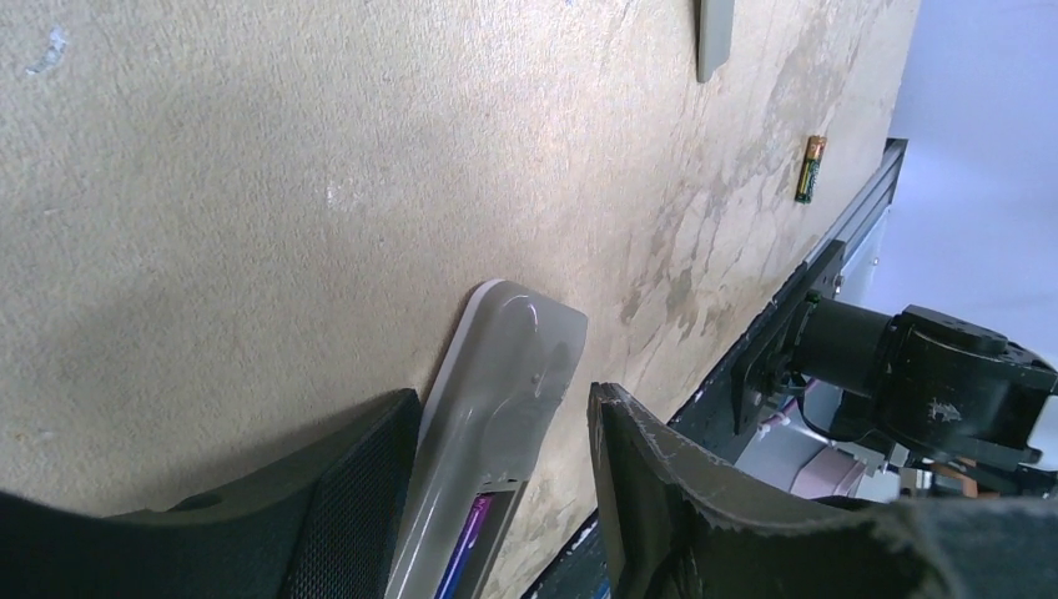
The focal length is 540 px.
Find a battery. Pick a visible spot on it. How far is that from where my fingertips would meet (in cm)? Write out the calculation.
Where the fingertips would meet: at (508, 392), depth: about 14.8 cm
Battery: at (817, 142), depth: about 34.3 cm
Forward = object depth - fingertip depth = 34.3 - 14.8 = 19.5 cm
Right of the fingertips: about 18.9 cm
Down from the fingertips: about -12.8 cm
Total distance = sqrt(forward^2 + right^2 + down^2) = sqrt(19.5^2 + 18.9^2 + (-12.8)^2) = 30.0 cm
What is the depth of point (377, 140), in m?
0.119
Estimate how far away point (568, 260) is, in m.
0.186
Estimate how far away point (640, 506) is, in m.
0.100
